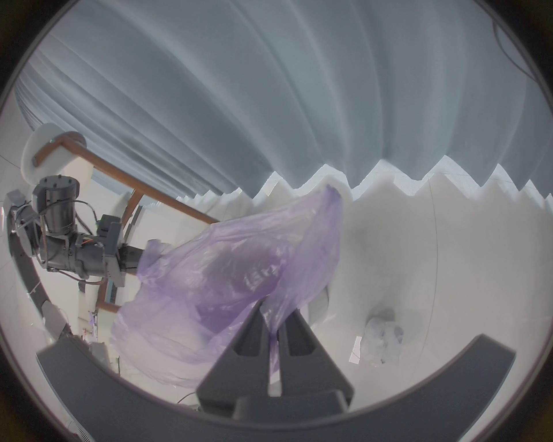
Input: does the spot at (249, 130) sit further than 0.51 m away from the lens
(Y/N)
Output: N
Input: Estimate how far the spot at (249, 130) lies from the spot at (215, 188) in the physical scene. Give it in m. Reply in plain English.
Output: 0.441 m
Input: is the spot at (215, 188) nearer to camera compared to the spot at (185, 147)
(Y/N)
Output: N
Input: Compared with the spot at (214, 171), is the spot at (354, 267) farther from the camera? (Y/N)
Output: N
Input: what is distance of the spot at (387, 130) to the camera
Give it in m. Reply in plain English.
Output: 0.259 m, roughly.
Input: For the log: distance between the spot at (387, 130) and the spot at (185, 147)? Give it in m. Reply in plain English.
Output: I get 0.619 m.
